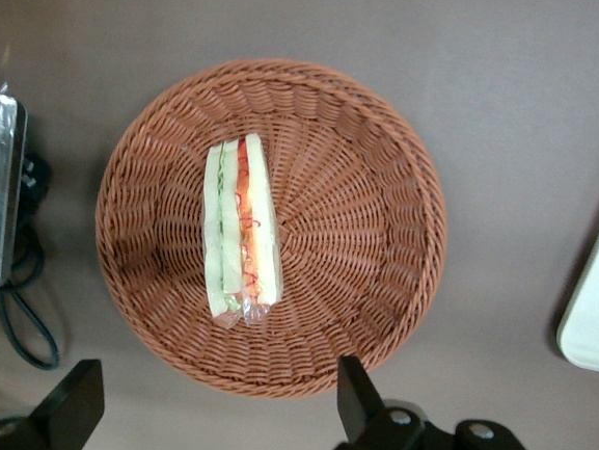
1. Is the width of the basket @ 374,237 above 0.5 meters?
No.
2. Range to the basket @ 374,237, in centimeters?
About 37.2 centimeters.
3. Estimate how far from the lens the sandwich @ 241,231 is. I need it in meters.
About 0.293 meters.
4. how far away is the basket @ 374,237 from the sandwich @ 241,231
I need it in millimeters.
About 141 millimeters.
